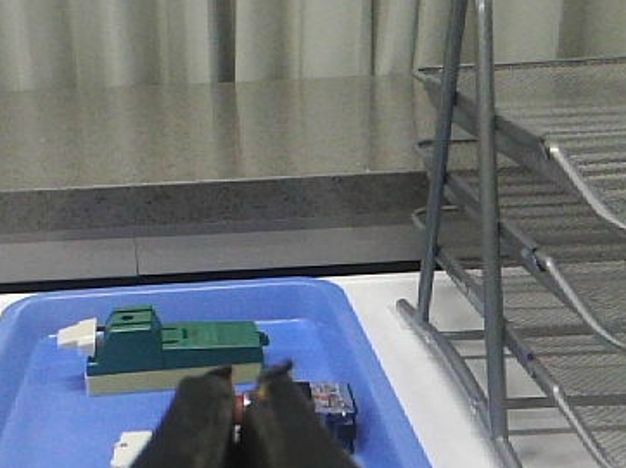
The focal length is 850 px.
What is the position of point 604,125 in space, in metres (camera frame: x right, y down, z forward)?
(0.201, -0.076, 0.615)

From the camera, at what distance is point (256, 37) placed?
1360mm

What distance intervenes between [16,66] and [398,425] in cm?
106.4

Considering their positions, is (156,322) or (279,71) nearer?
(156,322)

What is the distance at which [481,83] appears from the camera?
47.8cm

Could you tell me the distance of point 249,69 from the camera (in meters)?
1.370

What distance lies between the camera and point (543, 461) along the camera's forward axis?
19.53 inches

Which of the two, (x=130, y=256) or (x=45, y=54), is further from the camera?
(x=45, y=54)

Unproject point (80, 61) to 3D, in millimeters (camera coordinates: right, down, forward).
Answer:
(-378, -282, 1355)

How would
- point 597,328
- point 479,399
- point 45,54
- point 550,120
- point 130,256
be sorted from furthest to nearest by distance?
point 45,54, point 130,256, point 550,120, point 479,399, point 597,328

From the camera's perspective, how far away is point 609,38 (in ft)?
4.836

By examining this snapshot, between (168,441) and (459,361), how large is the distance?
19.31 inches

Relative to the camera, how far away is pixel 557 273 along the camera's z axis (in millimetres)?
415

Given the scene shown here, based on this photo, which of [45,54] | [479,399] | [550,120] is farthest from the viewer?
[45,54]

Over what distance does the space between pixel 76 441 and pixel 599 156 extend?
0.364 m

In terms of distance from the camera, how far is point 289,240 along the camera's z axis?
2.505ft

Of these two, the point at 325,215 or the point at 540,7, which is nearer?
the point at 325,215

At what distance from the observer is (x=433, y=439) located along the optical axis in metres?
0.517

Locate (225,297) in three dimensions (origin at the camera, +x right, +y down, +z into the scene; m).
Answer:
(-0.068, 0.050, 0.660)

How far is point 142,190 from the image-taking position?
2.370ft

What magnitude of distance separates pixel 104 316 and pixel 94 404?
0.115 m

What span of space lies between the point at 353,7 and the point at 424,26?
12.4 centimetres

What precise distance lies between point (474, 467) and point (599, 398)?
0.096 m
